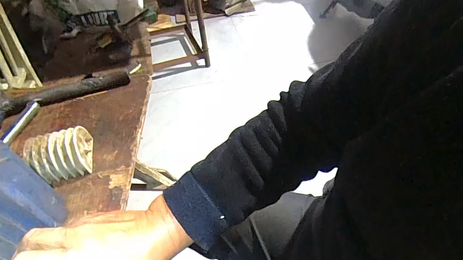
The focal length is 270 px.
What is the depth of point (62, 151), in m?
0.426
